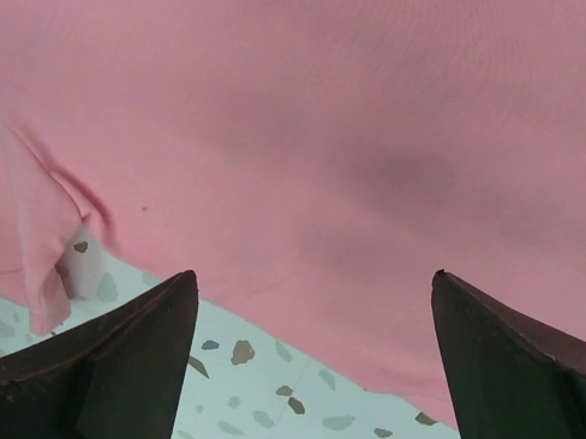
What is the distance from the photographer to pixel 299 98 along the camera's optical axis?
0.617 feet

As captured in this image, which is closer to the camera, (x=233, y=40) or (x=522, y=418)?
(x=522, y=418)

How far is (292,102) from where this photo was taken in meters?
0.190

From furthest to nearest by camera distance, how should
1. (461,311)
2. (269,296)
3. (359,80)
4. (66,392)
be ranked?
(269,296)
(359,80)
(461,311)
(66,392)

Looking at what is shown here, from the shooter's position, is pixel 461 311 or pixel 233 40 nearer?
pixel 461 311

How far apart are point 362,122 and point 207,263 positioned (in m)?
0.106

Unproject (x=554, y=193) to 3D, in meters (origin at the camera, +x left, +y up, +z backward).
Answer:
(-0.102, 0.010, -0.179)

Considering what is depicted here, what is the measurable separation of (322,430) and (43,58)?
240mm

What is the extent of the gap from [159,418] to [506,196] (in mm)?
148

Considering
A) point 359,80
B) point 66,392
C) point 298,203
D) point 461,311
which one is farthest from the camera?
point 298,203

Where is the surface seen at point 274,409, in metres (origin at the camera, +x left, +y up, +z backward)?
(0.011, -0.112, -0.277)

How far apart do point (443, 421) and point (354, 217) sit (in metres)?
0.129

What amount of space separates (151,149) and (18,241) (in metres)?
0.106

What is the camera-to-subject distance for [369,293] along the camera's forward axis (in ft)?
0.729

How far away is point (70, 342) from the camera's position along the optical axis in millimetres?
91

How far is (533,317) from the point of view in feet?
0.675

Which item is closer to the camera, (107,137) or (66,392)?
(66,392)

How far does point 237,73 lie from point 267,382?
6.67 inches

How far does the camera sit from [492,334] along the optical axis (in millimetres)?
95

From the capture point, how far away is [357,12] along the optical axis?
16.8 centimetres

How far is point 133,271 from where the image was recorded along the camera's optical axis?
254 millimetres

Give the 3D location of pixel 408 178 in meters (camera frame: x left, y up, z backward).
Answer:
(-0.047, 0.017, -0.191)

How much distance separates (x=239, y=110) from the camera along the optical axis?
197 millimetres
